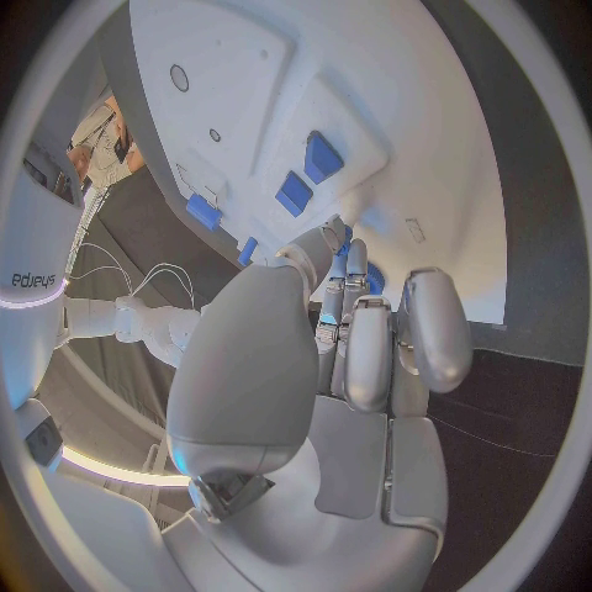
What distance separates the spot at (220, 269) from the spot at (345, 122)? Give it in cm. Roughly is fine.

~113 centimeters

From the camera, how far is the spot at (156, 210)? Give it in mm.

~767 millimeters

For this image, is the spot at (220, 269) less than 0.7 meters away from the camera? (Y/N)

N

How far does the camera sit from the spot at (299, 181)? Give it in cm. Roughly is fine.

~11 centimeters

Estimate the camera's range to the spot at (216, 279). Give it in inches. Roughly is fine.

~42 inches

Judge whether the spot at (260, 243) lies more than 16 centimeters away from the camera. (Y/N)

Y

